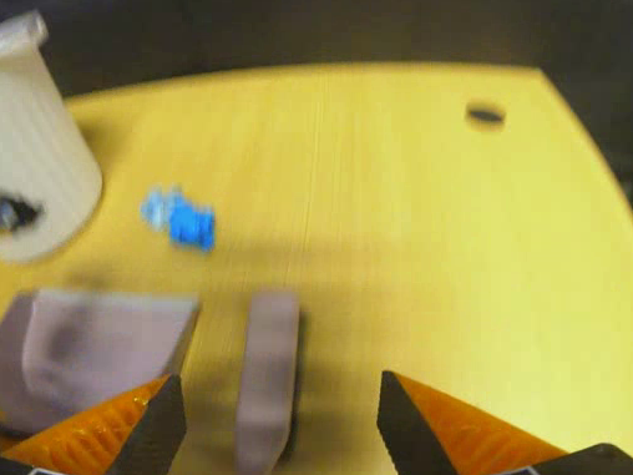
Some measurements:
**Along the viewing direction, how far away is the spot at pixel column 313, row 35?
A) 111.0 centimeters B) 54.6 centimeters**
B

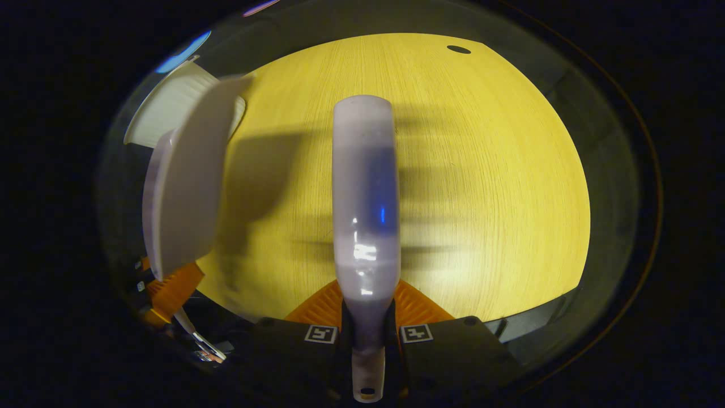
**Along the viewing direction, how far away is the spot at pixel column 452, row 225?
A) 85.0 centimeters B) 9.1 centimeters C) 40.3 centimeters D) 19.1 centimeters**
D

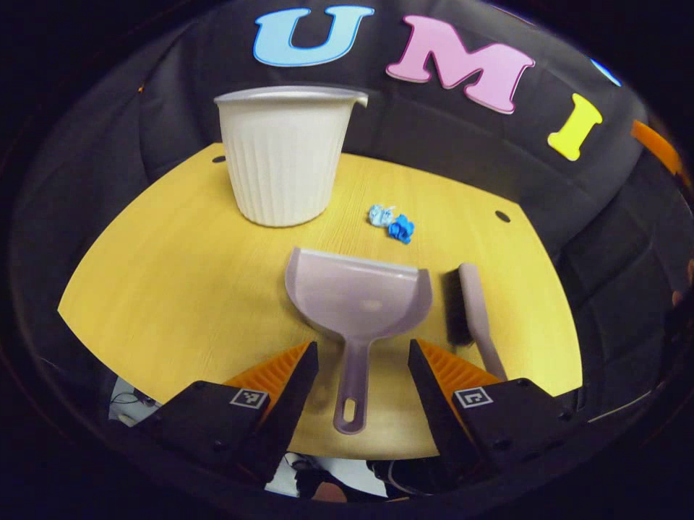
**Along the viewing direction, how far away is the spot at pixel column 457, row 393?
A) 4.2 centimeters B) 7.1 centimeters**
B

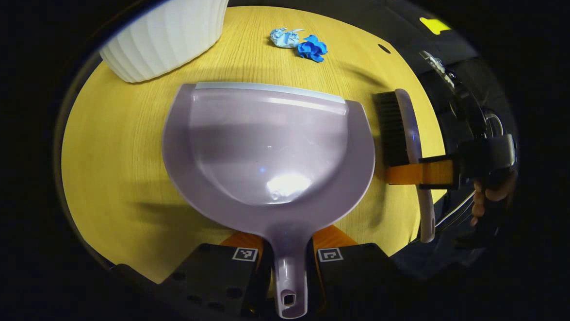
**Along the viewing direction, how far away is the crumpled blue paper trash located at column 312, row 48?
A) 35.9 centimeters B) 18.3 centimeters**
B

